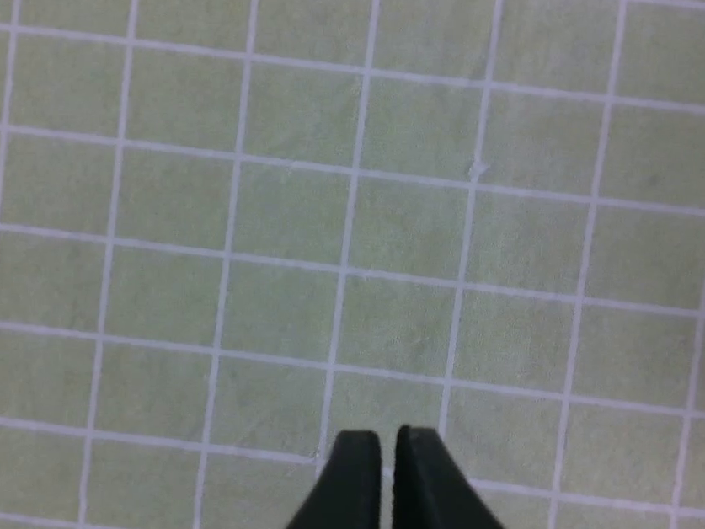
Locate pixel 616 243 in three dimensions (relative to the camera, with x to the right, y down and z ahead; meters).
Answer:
(0.105, -0.008, 0.304)

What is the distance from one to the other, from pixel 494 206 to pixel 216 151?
115mm

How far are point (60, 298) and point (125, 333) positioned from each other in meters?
0.031

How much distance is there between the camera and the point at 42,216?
31.4 cm

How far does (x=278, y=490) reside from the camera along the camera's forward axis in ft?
1.024

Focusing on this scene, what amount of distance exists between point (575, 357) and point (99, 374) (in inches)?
7.66

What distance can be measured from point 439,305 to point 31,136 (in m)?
0.180

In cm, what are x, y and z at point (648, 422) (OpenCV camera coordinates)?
(11.8, 6.3, 30.4)

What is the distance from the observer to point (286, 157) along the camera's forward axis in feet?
1.013

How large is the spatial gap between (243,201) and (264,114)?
3.6cm

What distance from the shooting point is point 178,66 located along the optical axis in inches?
12.19

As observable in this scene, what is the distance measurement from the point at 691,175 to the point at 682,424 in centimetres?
9.9

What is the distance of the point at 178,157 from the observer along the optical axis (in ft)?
1.019

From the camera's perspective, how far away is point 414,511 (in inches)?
3.55

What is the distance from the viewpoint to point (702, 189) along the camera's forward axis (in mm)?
302

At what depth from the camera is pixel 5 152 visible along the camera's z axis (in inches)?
12.35

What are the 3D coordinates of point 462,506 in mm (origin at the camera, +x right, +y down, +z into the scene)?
(13, 29, 90)

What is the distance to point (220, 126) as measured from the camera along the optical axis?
310mm
